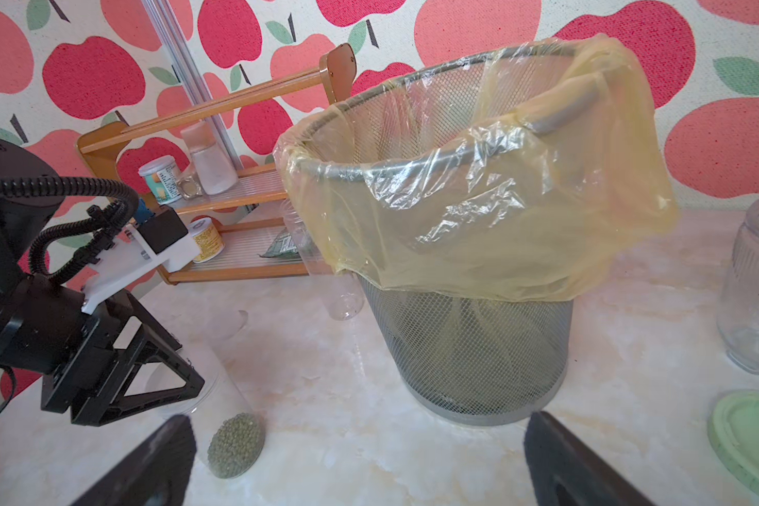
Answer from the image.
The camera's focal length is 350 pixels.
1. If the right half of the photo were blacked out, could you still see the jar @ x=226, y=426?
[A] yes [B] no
A
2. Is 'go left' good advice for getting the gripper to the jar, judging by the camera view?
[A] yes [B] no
A
